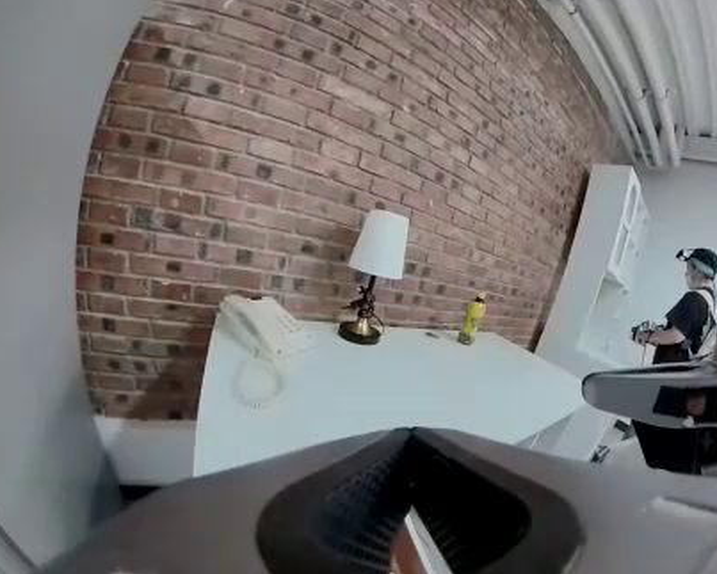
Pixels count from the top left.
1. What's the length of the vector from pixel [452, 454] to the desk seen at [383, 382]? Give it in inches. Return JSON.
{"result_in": 21.3}
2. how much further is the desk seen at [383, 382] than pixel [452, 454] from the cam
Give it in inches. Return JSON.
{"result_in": 20.2}
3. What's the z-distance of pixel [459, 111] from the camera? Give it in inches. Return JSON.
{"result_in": 34.2}
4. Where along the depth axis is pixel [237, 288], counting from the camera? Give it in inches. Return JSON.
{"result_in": 29.9}
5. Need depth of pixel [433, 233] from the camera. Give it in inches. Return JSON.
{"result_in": 38.4}
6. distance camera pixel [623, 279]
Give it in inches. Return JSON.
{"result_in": 57.5}
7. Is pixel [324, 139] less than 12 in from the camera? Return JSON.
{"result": false}
